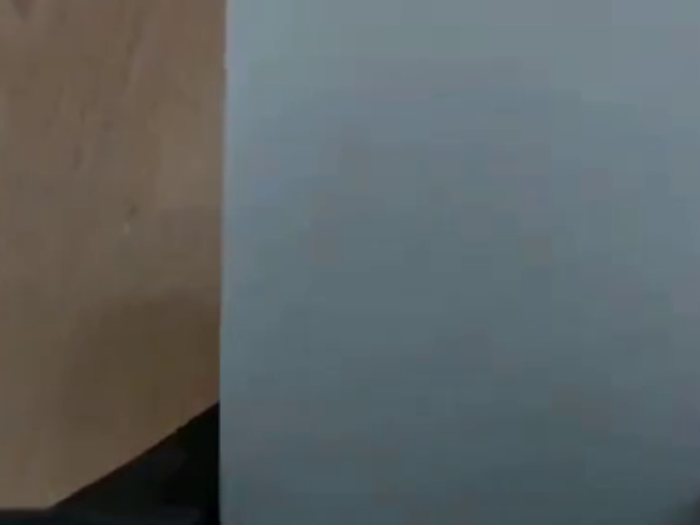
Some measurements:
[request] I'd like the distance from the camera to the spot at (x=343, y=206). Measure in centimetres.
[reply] approximately 6.3 cm
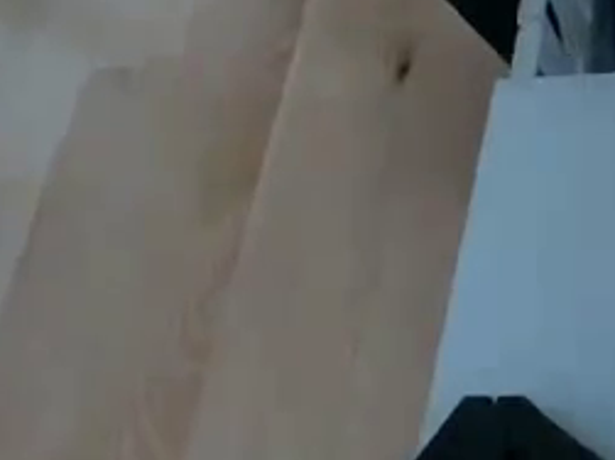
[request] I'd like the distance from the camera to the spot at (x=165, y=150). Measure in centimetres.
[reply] approximately 18.6 cm
